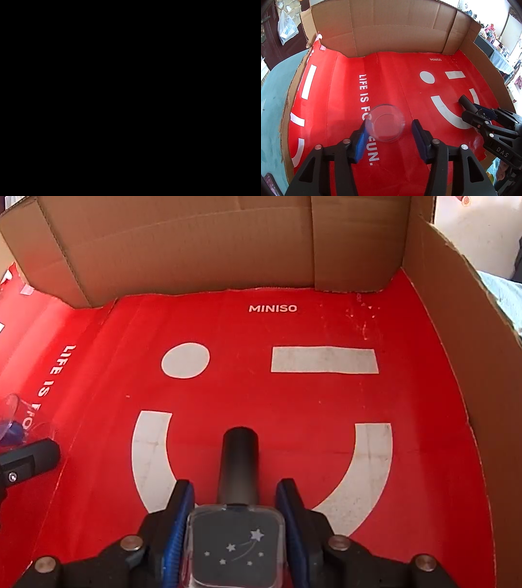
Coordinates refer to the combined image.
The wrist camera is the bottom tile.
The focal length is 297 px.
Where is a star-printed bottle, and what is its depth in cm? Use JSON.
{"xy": [235, 556], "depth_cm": 8.4}
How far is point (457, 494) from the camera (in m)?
0.09
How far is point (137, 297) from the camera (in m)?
0.24
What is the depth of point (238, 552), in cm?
8.5
